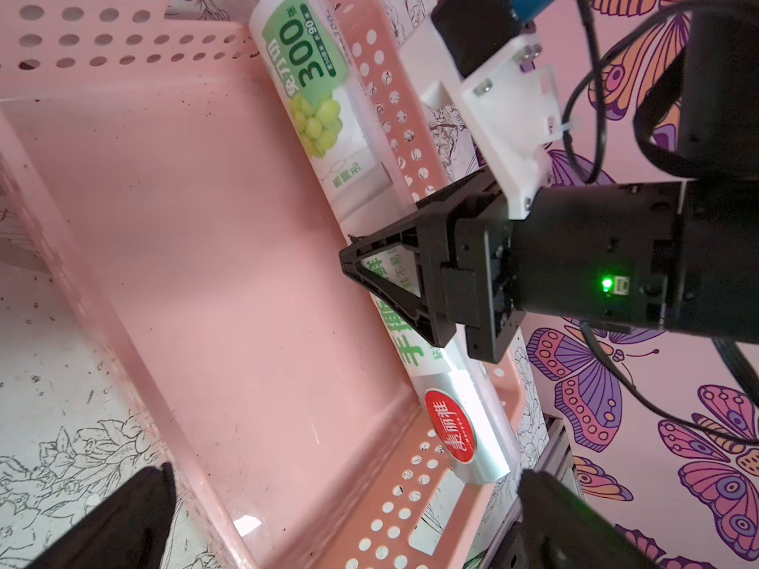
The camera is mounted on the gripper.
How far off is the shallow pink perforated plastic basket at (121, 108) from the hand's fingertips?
220 millimetres
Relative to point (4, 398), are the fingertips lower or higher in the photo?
lower
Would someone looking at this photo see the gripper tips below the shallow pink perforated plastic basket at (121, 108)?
yes
